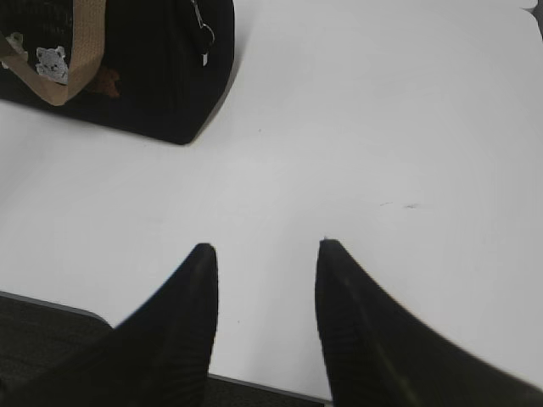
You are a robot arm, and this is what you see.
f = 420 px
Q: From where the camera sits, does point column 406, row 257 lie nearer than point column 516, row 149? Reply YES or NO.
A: YES
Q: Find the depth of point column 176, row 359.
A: Approximately 6.9 centimetres
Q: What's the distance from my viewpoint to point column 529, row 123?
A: Approximately 40.7 centimetres
